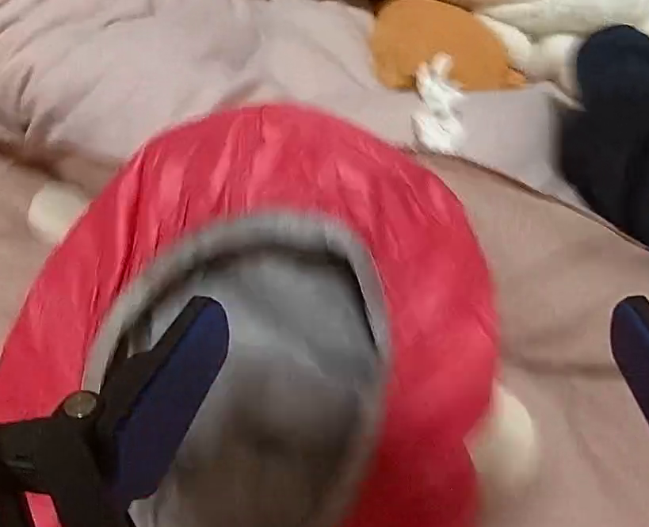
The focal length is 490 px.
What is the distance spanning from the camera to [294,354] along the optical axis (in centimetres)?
18.6

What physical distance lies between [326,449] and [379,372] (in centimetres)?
3.9

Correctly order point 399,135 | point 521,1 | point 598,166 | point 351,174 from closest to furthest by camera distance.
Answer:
point 351,174
point 399,135
point 598,166
point 521,1

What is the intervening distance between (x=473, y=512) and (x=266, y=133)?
6.48 inches

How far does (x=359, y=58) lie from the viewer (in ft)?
0.998

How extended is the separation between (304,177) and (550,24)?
25.2cm

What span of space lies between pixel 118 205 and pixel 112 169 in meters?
0.049

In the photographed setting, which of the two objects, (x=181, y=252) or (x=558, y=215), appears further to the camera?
(x=558, y=215)

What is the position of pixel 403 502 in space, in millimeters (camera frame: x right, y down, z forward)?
(25, 91, 167)

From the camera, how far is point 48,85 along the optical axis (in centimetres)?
22.8

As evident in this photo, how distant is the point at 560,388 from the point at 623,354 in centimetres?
17.4

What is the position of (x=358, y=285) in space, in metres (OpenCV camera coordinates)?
(0.012, 0.008, 0.174)

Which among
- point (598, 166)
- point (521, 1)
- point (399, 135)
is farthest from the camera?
point (521, 1)

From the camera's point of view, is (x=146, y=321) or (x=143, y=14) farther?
(x=143, y=14)

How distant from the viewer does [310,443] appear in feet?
0.606

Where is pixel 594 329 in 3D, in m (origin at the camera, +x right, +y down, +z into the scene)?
(0.141, 0.041, 0.231)

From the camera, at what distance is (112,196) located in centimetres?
18.1

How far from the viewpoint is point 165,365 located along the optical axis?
0.302 ft

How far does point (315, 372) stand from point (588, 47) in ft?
0.707

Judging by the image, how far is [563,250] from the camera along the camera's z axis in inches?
8.86

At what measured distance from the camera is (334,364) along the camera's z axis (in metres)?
0.185

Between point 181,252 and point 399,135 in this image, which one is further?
point 399,135

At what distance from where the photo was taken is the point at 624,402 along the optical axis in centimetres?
24.9
